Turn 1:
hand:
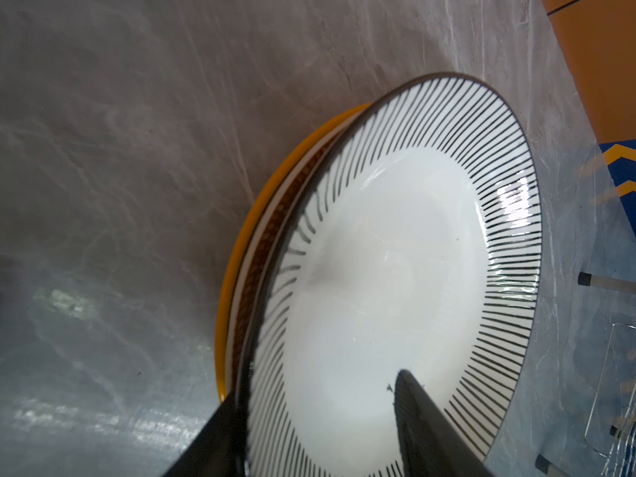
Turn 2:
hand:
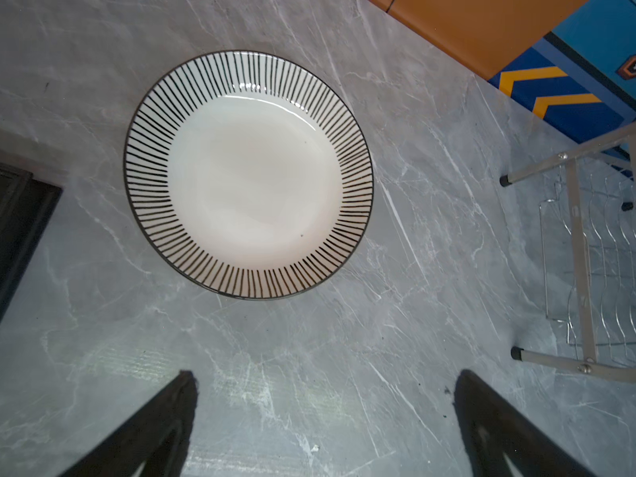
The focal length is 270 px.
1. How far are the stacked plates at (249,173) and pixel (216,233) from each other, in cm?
6.7cm
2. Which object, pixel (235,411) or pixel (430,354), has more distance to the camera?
Pixel (430,354)
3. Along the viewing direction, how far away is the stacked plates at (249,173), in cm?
27.1cm
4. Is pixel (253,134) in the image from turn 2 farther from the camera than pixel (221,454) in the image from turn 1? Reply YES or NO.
YES
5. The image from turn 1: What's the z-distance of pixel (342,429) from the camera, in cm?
13.8cm
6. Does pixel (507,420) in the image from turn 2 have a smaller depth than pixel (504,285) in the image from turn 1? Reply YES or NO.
YES
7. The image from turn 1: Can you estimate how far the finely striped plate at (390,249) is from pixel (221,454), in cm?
11.1cm
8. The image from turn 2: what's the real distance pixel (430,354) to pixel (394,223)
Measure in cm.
15.2cm
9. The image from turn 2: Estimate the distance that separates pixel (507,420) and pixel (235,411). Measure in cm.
23.8cm
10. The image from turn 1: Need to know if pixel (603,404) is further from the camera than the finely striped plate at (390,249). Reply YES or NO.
YES
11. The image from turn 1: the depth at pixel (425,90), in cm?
10.8cm
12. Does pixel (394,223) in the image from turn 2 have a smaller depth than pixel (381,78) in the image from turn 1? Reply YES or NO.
NO
